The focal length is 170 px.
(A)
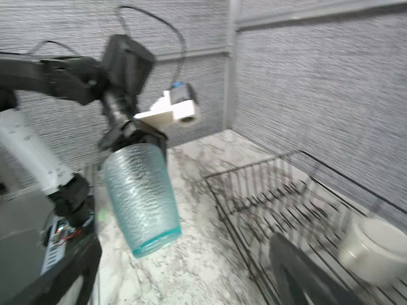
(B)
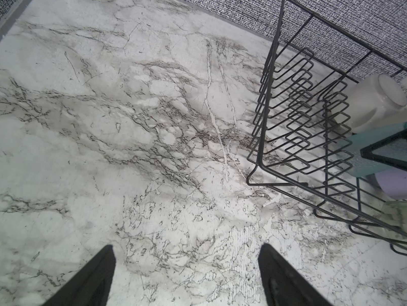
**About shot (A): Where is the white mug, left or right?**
right

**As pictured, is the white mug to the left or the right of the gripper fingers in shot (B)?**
right

